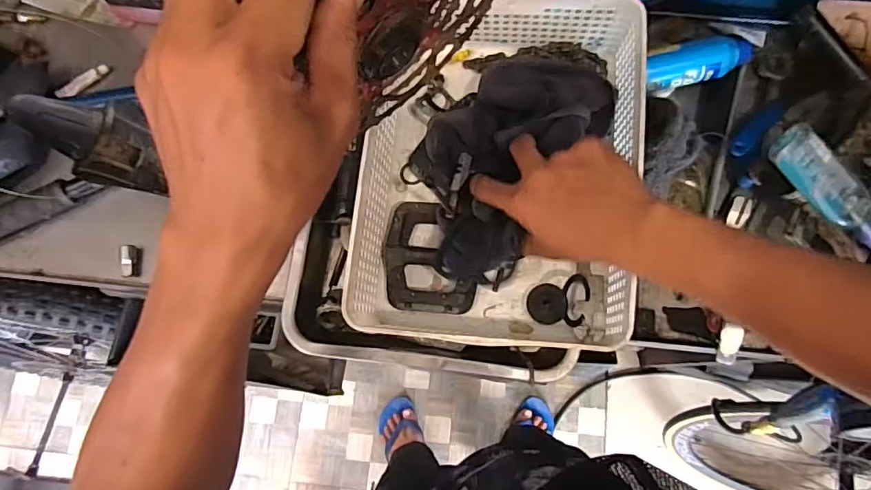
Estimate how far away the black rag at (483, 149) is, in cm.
50.7
